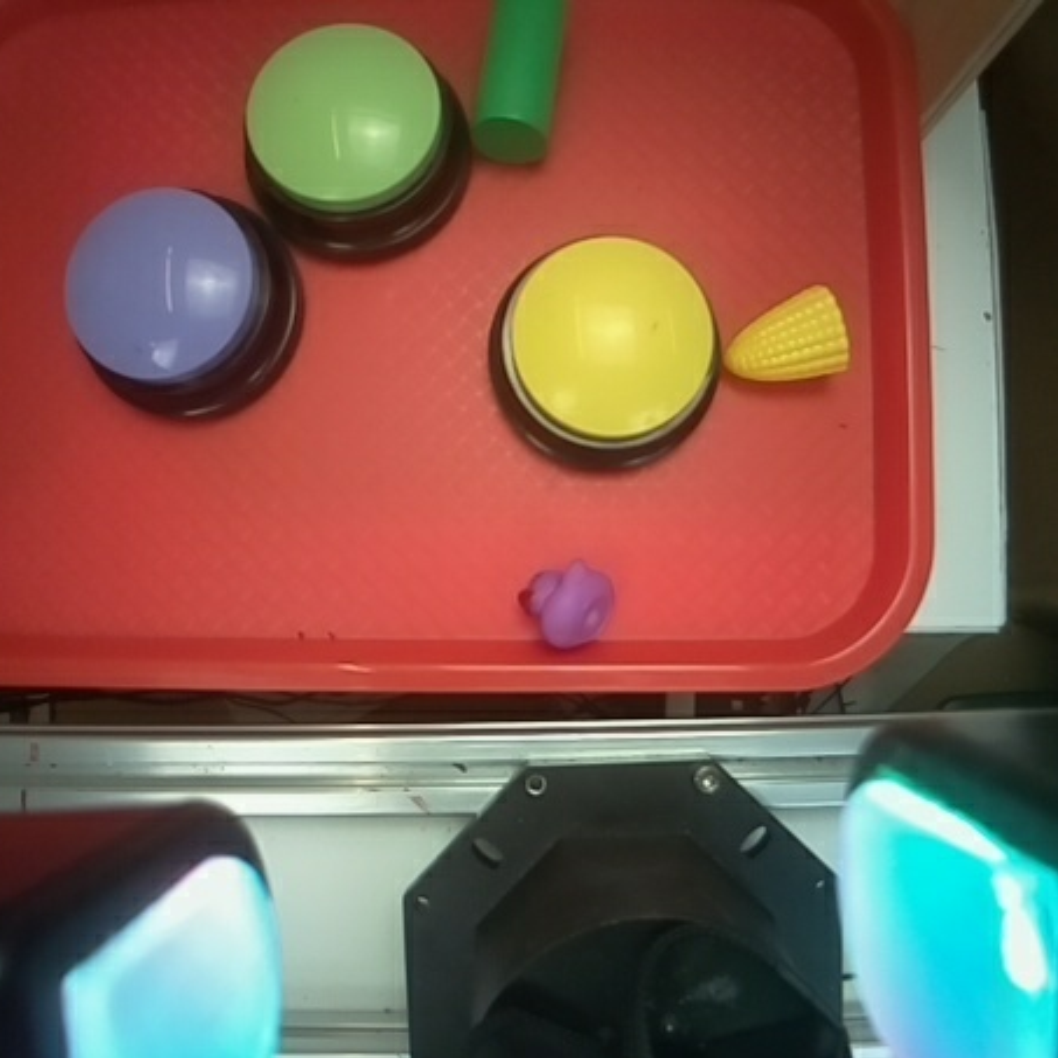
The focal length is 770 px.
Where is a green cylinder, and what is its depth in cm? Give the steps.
Pixel: (519, 80)
Endpoints: (481, 74), (557, 86)
Size in pixels = √((557 - 481)² + (86 - 74)²) = 77 px
Real size ≈ 3.0 cm
Depth = focal length · real size / size in pixels = 770 · 3.0 / 77 = 30.0 cm
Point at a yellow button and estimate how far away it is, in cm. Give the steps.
Pixel: (606, 349)
Endpoints: (543, 261), (679, 418)
Size in pixels = √((679 - 543)² + (418 - 261)²) = 208 px
Real size ≈ 7.5 cm
Depth = focal length · real size / size in pixels = 770 · 7.5 / 208 = 27.8 cm
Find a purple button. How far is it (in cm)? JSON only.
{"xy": [169, 286], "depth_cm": 26.9}
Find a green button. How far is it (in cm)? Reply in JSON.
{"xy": [346, 122], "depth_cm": 27.5}
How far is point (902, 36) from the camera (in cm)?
29.5
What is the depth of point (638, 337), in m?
0.278
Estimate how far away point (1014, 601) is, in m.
0.318
